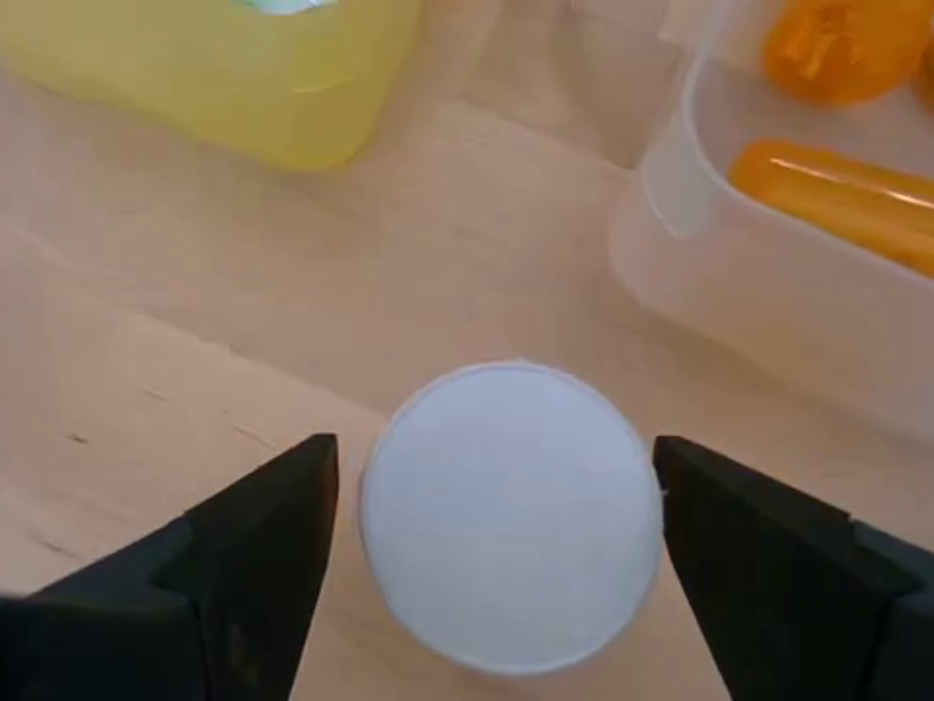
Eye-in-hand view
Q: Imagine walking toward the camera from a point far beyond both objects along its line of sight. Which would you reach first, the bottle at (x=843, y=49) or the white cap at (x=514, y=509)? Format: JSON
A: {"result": "the bottle"}
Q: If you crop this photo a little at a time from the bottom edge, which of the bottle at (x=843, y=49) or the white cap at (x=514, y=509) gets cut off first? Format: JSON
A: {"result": "the white cap"}
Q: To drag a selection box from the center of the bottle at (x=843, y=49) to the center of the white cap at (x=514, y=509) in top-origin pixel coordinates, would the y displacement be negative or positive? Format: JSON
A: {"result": "positive"}
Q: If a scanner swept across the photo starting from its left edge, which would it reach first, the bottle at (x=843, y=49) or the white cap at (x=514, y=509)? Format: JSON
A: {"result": "the white cap"}
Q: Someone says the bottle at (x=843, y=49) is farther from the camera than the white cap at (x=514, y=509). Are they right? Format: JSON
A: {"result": "yes"}
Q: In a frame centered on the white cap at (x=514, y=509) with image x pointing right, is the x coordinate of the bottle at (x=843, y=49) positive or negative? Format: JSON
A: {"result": "positive"}
